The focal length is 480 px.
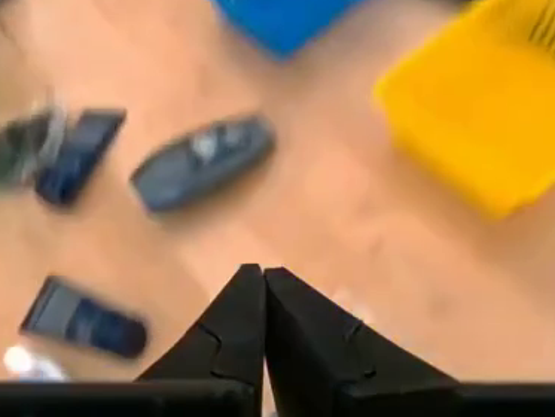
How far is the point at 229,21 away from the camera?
43.5 cm

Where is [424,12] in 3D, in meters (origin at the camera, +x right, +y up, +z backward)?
(0.117, 0.159, -0.405)

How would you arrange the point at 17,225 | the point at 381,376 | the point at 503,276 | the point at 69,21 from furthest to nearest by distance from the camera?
the point at 69,21, the point at 17,225, the point at 503,276, the point at 381,376

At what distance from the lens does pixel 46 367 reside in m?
0.30

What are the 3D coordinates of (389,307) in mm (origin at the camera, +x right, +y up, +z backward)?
(66, -60, -302)

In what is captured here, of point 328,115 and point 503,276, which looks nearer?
point 503,276

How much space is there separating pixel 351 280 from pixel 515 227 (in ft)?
0.34

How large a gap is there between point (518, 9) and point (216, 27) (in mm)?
241

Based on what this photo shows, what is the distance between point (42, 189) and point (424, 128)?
0.28 meters

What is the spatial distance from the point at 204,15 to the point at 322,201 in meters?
0.23

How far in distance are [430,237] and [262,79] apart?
7.35 inches

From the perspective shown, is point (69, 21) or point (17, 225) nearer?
point (17, 225)

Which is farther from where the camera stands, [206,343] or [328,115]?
[328,115]

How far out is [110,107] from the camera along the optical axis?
41.8 cm

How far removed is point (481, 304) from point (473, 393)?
0.28 m

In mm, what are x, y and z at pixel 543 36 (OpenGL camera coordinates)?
(183, 120, -359)

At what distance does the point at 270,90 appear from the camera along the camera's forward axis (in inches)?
15.59

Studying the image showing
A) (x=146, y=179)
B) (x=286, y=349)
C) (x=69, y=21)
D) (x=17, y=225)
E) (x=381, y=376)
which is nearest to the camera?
(x=381, y=376)

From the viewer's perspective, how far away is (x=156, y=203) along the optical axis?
327 mm

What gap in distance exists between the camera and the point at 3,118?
0.44 metres

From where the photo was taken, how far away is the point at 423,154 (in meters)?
0.33

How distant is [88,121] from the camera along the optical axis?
15.95 inches

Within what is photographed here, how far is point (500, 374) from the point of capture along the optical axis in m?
0.28
